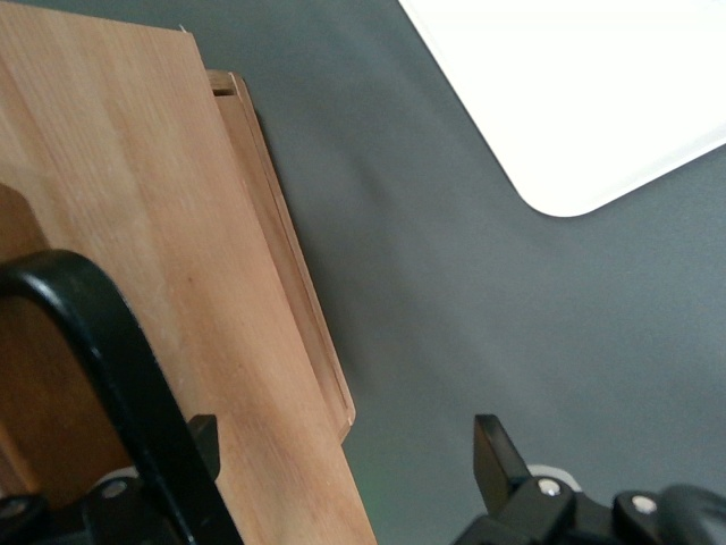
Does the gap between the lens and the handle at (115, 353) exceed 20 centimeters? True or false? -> false
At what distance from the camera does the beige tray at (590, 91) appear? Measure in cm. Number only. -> 27.1
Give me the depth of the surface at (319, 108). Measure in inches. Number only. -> 13.5
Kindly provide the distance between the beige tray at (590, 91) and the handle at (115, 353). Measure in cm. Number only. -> 29.4
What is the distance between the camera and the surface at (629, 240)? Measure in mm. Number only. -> 297
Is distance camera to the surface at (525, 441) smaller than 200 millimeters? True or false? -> false
